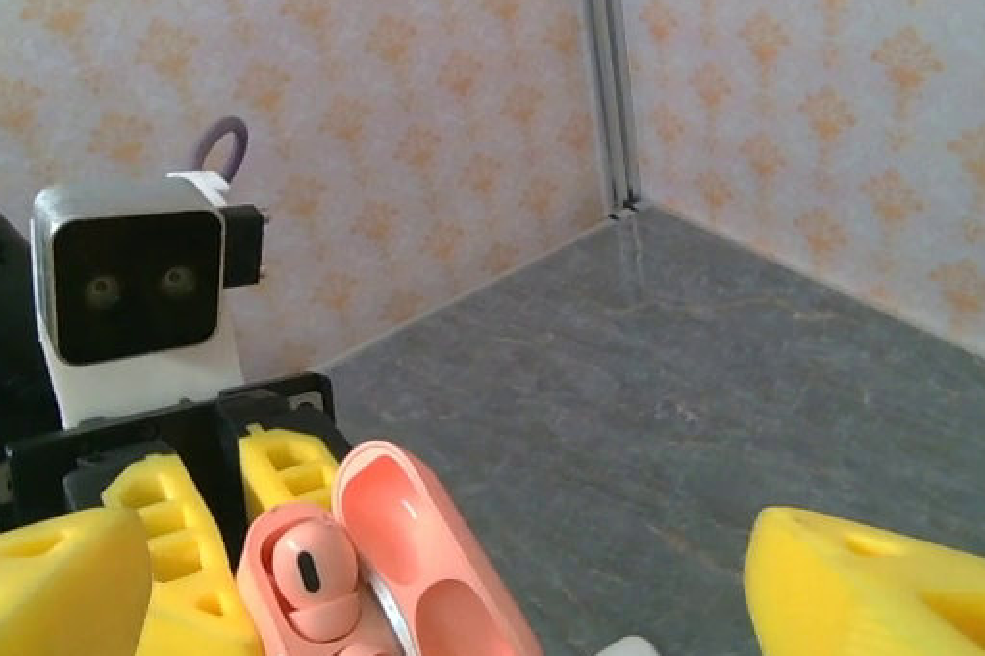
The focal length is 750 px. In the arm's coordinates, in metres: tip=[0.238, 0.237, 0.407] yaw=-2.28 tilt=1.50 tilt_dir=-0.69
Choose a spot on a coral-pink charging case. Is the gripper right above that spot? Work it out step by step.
Coral-pink charging case: pixel (474, 651)
Spot straight below the gripper: below the image
Offset right in the image ≈ -0.007 m
Offset up in the image ≈ 0.018 m
Image right, in the arm's axes = (cos(yaw), sin(yaw)) = (cos(-2.28), sin(-2.28)) = (-0.651, -0.759)
Image up, in the arm's axes = (-sin(yaw), cos(yaw)) = (0.759, -0.651)
Move = offset right · image right + offset up · image up = -0.007 · (-0.651, -0.759) + 0.018 · (0.759, -0.651) = (0.018, -0.006) m
Target = tip + move = (0.238, 0.237) + (0.018, -0.006) = (0.256, 0.231) m
Distance to move = √(0.018² + (-0.006)²) = 0.019 m
Lined up (within 0.02 m)? 0.019 < 0.02, so yes
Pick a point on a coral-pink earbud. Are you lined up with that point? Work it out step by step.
Coral-pink earbud: pixel (312, 555)
Spot straight below the gripper: below the image
Offset right in the image ≈ -0.033 m
Offset up in the image ≈ 0.029 m
Image right, in the arm's axes = (cos(yaw), sin(yaw)) = (cos(-2.28), sin(-2.28)) = (-0.651, -0.759)
Image up, in the arm's axes = (-sin(yaw), cos(yaw)) = (0.759, -0.651)
Move = offset right · image right + offset up · image up = -0.033 · (-0.651, -0.759) + 0.029 · (0.759, -0.651) = (0.043, 0.006) m
Target = tip + move = (0.238, 0.237) + (0.043, 0.006) = (0.281, 0.243) m
Distance to move = √(0.043² + 0.006²) = 0.043 m
Lined up (within 0.02 m)? 0.043 ≥ 0.02, so no
